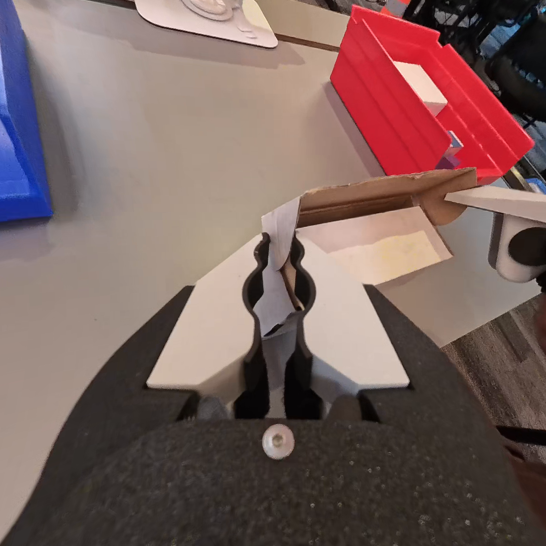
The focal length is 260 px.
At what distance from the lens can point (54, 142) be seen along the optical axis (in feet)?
0.828

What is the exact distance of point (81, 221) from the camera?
0.231 m

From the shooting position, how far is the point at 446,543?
39 millimetres

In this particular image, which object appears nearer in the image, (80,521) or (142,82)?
(80,521)

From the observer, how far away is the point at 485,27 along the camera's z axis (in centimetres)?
255.8

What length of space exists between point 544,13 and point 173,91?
7.971 feet

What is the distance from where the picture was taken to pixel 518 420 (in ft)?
3.538

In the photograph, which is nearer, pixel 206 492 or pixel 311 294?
pixel 206 492

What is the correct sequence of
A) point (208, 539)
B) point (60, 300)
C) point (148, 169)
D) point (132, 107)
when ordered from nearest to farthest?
point (208, 539) < point (60, 300) < point (148, 169) < point (132, 107)

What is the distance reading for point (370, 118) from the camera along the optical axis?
39.2 cm

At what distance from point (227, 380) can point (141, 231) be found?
0.218 m

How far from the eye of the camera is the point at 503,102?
5.409 feet

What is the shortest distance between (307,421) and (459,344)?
1.414 m

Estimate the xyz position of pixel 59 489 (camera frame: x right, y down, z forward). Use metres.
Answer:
(-0.038, 0.039, 0.050)

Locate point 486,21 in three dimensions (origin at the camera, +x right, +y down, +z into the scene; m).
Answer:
(2.149, -2.532, 2.396)

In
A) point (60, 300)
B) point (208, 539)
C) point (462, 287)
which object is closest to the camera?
point (208, 539)

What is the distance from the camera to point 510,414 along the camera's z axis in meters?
1.079

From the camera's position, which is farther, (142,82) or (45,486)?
(142,82)

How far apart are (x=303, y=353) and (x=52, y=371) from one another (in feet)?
0.657

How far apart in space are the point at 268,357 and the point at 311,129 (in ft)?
1.110

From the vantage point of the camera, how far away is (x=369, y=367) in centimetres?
6.8

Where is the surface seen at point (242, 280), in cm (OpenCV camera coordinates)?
(-1.1, 0.3, 9.9)

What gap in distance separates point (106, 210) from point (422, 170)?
14.76 inches
